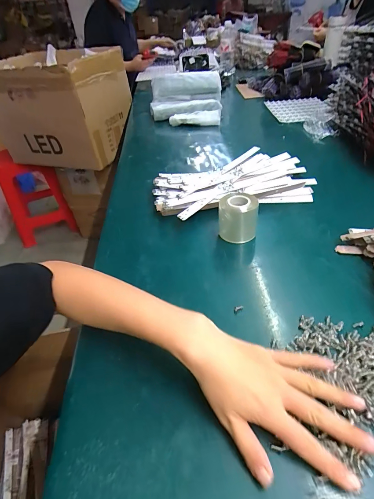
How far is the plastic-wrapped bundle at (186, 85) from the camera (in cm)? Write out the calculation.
Edge pixels: (151, 88), (221, 84)
Real size ≈ 26.0 cm
Apparent size = √((221 - 151)² + (88 - 84)²) = 70 px
Focal length ≈ 290 px
Distance from the camera = focal length · real size / apparent size = 290 · 26.0 / 70 = 107.7 cm
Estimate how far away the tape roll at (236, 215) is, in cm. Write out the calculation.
Edge pixels: (238, 193), (238, 244)
Real size ≈ 8.6 cm
Apparent size = 244 - 193 = 51 px
Distance from the camera = focal length · real size / apparent size = 290 · 8.6 / 51 = 48.9 cm
